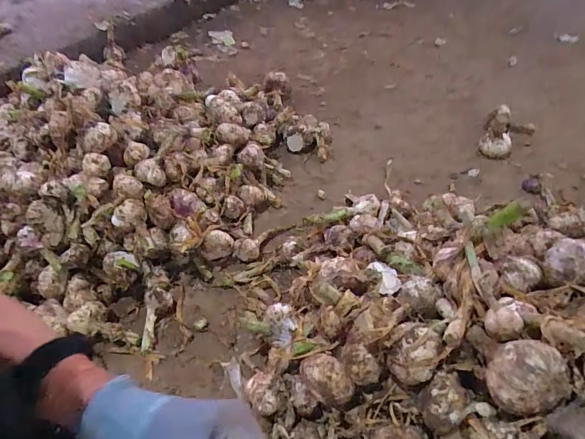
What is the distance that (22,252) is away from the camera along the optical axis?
59.1cm

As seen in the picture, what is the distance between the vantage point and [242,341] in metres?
0.520

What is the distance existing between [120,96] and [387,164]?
1.676ft

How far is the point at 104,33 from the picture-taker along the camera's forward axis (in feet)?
3.463

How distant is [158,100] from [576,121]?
0.862 meters

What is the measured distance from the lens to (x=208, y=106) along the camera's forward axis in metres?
0.800

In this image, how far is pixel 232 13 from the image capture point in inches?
54.52

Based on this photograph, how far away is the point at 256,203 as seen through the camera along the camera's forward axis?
2.212 ft

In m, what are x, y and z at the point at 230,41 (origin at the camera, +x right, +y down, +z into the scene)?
(-0.202, -0.570, 1.172)

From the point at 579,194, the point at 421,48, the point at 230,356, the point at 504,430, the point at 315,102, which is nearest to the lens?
the point at 504,430

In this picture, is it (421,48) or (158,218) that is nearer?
(158,218)

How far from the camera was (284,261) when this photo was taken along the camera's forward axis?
59.3 cm

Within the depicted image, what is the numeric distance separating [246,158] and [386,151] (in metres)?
0.299

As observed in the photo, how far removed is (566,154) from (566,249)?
487mm

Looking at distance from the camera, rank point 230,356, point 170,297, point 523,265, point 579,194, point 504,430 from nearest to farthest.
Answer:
point 504,430 → point 523,265 → point 230,356 → point 170,297 → point 579,194

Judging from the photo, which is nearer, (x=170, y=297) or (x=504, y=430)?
(x=504, y=430)

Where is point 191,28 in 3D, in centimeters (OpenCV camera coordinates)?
(-34.4, -64.6, 123.2)

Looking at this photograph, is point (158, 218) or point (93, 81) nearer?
point (158, 218)

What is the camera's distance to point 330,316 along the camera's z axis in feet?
1.376

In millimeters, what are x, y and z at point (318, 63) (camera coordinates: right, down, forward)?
(75, -464, 1097)

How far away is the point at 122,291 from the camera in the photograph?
59.4 centimetres

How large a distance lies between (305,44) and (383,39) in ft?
1.137

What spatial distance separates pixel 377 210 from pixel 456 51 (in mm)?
802
